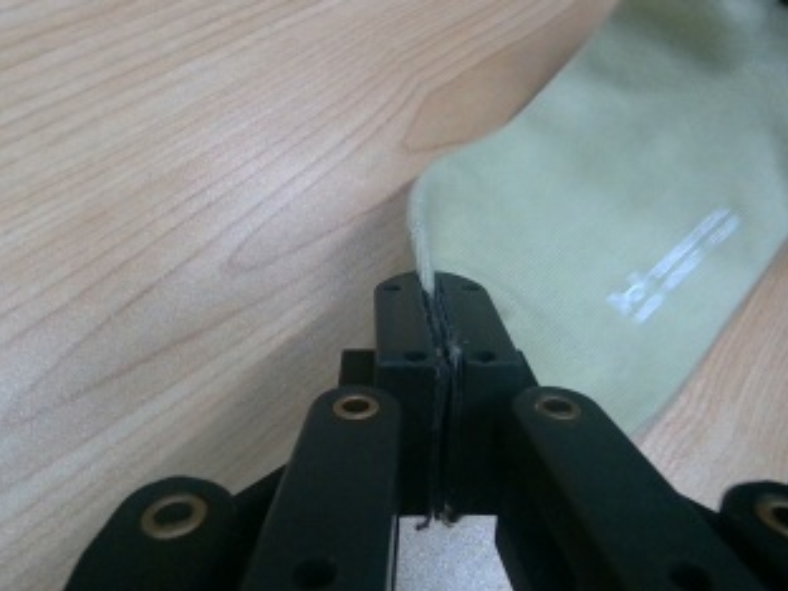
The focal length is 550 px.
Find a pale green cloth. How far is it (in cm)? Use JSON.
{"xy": [721, 114], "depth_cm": 16.9}
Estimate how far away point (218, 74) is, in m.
0.143
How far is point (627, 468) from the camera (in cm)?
6.0
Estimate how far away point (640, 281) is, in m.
0.134
